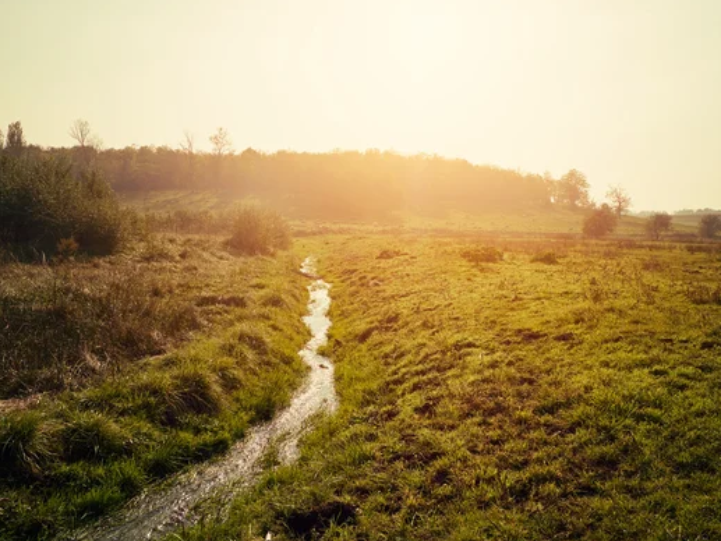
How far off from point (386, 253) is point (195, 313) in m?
24.9

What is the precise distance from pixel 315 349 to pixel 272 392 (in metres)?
5.56

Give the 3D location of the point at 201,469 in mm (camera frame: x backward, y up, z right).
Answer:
(-10236, -5184, -4129)

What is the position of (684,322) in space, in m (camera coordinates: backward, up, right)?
(-13.62, -1.89, 11.64)

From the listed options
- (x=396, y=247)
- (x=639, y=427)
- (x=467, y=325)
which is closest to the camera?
(x=639, y=427)

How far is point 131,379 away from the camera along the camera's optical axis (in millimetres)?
12053

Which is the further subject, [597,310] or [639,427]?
[597,310]

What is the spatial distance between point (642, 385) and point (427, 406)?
5761 mm

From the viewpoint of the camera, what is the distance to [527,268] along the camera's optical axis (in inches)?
1146

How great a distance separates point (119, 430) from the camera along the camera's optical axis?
1021 cm

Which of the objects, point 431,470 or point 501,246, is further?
point 501,246

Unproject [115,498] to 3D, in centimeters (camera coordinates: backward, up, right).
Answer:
(-879, -507, -544)

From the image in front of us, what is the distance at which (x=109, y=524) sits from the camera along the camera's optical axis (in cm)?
823

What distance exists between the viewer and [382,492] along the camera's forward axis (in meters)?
8.44

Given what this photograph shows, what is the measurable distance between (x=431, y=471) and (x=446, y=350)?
6607 millimetres

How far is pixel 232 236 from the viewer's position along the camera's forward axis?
144 ft

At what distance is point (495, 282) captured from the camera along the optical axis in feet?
79.8

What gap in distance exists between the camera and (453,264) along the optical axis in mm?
31900

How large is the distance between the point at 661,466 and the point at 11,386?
16009 millimetres

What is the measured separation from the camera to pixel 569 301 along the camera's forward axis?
1804 centimetres

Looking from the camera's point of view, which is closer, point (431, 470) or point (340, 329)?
point (431, 470)

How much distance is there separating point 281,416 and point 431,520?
23.3ft

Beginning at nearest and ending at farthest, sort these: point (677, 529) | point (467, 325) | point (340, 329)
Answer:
point (677, 529)
point (467, 325)
point (340, 329)
